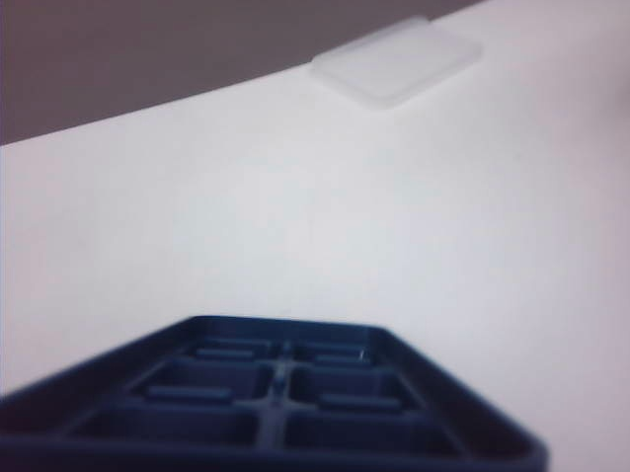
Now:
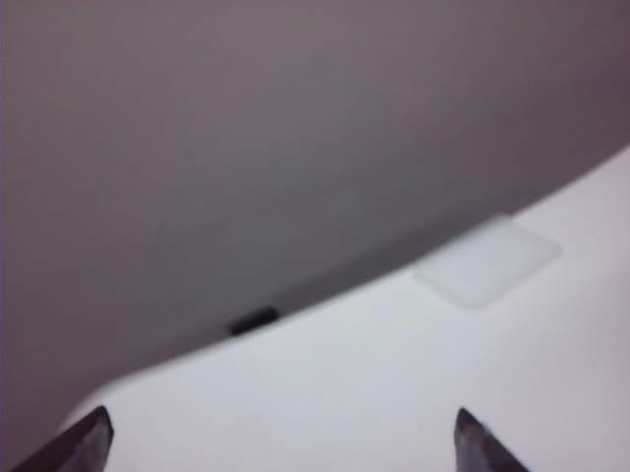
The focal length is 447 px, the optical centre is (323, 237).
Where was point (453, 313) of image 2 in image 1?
[359, 108]
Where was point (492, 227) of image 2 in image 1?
[407, 27]
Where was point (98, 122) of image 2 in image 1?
out of view
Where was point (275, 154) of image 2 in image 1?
out of view
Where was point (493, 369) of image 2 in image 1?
[405, 163]
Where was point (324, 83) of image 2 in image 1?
out of view
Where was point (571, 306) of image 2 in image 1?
[495, 102]
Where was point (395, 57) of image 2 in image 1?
out of view
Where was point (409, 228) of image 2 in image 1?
hidden
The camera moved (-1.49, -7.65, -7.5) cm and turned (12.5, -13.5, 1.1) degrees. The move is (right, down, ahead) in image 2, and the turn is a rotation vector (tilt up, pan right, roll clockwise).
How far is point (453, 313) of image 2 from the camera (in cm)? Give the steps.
Match in image 1: (359, 108)
Lens distortion: small
With the camera's turn undone = (359, 108) rotated by (-12.5, 13.5, -1.1) degrees = (464, 204)
Disparity in y = 204 - 313 = -109 px
Pixels from centre = 204 - 237 = -33 px
Depth = (focal length * move down - pixels from centre * move ahead) / disparity = (447 * (-7.65) - (-33) * (-7.5)) / (-109) = (-3419.55 - 247.5) / (-109) = -3667.05 / (-109) = 33.6 cm
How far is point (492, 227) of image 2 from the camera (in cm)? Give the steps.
Match in image 1: (407, 27)
Lens distortion: small
With the camera's turn undone = (407, 27) rotated by (-12.5, 13.5, -1.1) degrees = (509, 124)
Disparity in y = 124 - 227 = -103 px
Pixels from centre = 124 - 237 = -113 px
Depth = (focal length * move down - pixels from centre * move ahead) / disparity = (447 * (-7.65) - (-113) * (-7.5)) / (-103) = (-3419.55 - 847.5) / (-103) = -4267.05 / (-103) = 41.4 cm
